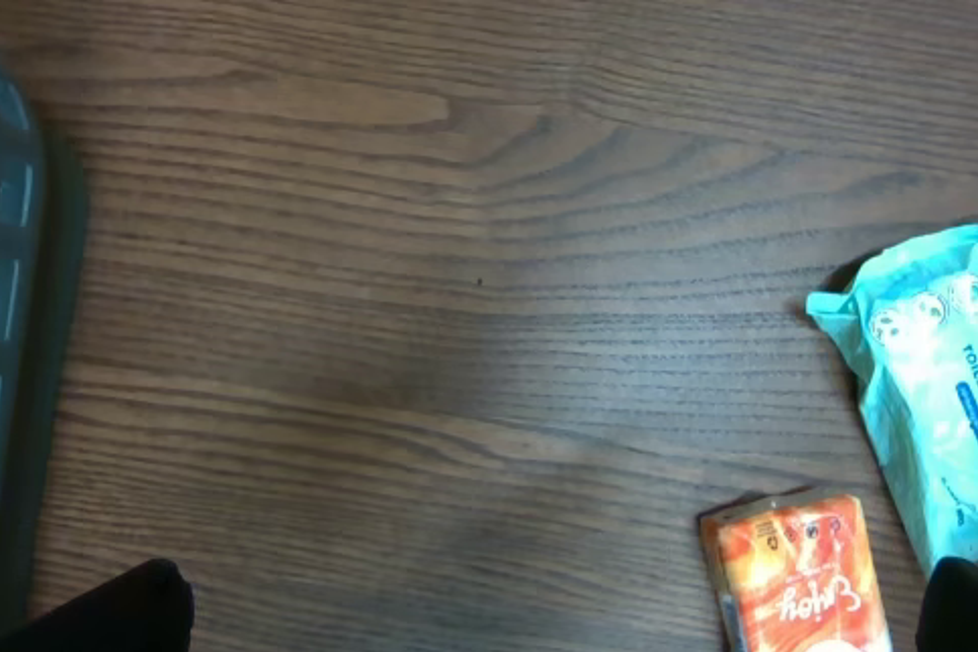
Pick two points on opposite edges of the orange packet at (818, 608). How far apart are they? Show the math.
Real size ≈ 5.4 cm
Edges: (726, 627), (879, 596)
Apparent size = √((879 − 726)² + (627 − 596)²) = 156 px
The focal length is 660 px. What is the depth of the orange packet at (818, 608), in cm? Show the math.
Distance = focal length × real size ÷ apparent size = 660 × 5.4 ÷ 156 = 22.8 cm
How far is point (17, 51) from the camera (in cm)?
25.4
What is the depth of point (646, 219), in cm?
25.7
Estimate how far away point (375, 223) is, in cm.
25.5
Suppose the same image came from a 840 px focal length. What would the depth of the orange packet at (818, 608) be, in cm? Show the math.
Distance = focal length × real size ÷ apparent size = 840 × 5.4 ÷ 156 = 29.1 cm
